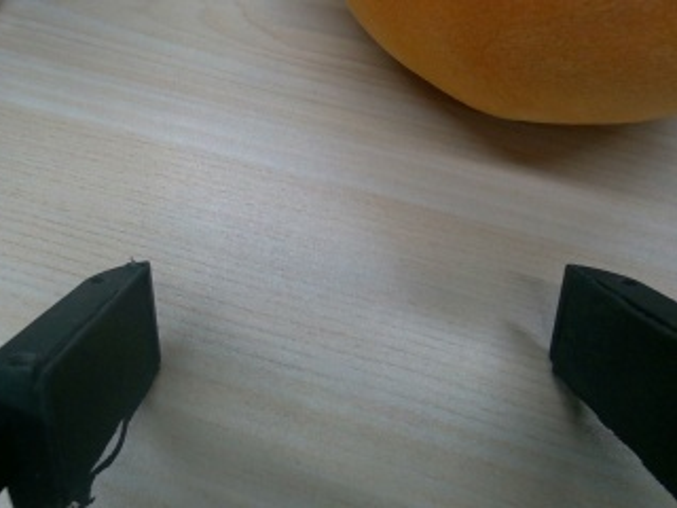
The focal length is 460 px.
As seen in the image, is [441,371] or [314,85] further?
[314,85]

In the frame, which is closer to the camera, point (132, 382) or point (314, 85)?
point (132, 382)

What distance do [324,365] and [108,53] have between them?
0.123 m

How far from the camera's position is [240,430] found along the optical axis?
0.309 ft

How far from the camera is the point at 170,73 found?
14.2 cm

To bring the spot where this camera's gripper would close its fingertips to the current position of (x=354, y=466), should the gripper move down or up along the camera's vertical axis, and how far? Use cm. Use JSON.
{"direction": "down", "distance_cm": 3.6}

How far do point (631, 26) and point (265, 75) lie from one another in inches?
3.88

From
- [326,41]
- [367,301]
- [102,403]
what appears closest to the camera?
[102,403]

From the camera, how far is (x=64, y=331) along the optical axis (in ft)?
0.194

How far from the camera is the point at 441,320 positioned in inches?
4.25

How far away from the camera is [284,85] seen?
0.142 m

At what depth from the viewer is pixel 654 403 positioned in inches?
2.67

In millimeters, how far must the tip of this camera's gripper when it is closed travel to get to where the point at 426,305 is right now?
19

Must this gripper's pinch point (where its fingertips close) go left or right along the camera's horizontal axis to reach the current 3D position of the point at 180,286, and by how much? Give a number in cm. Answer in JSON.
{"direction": "left", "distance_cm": 4.1}

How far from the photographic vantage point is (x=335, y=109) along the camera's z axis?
138 millimetres

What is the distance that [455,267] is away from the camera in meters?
0.115

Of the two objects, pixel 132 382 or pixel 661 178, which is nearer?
pixel 132 382

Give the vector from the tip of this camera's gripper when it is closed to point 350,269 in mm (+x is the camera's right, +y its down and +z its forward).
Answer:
(0, -3, 0)

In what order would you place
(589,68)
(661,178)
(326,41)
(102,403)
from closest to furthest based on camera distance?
(102,403) → (589,68) → (661,178) → (326,41)

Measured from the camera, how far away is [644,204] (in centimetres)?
12.7

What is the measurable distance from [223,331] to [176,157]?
0.054 metres

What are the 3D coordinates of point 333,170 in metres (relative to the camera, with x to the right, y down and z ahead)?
(-0.002, -0.023, 0.127)

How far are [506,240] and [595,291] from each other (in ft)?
0.134

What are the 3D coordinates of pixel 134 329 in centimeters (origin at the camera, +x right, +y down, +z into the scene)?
(-3.4, 1.3, 7.5)

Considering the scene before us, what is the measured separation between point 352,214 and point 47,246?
0.255ft

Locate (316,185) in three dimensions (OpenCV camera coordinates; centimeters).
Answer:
(-0.6, -1.9, 12.4)

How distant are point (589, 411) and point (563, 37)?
7.5cm
